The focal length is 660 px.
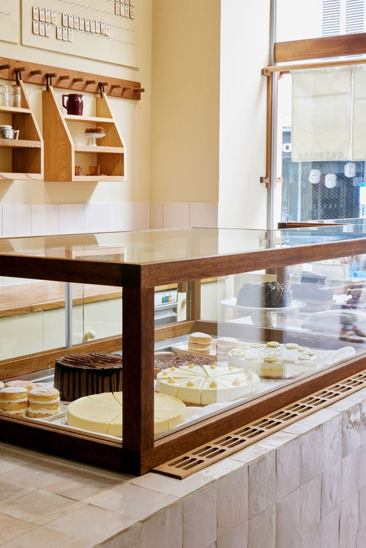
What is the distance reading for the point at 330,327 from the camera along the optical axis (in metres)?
1.90

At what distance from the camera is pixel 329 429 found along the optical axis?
1.49m

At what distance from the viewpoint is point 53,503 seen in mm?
1062

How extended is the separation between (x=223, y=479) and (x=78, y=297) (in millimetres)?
536

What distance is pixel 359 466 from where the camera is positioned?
166 centimetres

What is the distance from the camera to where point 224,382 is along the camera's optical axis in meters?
1.46

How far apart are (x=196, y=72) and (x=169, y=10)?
0.51m

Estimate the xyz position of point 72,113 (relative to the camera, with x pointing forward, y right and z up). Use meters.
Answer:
(4.05, -0.67, 0.98)

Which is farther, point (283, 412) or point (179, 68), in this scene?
point (179, 68)

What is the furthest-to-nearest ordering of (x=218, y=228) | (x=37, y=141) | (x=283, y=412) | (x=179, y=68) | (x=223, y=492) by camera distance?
(x=179, y=68), (x=37, y=141), (x=218, y=228), (x=283, y=412), (x=223, y=492)

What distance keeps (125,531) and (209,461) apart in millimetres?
279

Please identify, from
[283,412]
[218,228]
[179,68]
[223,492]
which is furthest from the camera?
[179,68]

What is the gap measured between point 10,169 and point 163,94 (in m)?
1.51

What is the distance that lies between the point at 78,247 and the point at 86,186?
3.07 m

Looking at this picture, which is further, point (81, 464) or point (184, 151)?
point (184, 151)

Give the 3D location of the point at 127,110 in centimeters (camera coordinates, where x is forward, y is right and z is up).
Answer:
(472, -39, 117)

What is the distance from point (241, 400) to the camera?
4.79 feet

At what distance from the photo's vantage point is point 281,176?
512 cm

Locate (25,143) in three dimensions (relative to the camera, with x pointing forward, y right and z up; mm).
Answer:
(3660, -869, 721)

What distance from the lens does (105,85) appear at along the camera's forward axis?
14.5 ft

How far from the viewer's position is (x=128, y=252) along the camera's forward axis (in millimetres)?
1323

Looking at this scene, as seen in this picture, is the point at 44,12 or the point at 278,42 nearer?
the point at 44,12

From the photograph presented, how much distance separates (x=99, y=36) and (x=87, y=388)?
3.50 m
